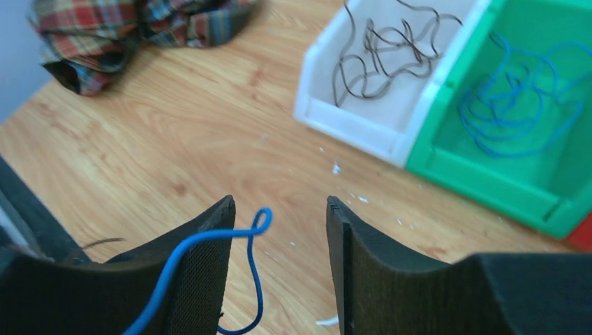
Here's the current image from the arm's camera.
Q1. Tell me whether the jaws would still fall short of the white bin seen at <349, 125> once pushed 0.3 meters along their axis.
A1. No.

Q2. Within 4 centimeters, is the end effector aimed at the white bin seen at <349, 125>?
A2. No.

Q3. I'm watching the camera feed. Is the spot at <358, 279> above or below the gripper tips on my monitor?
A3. Below.

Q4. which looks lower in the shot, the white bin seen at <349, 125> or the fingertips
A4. The fingertips.

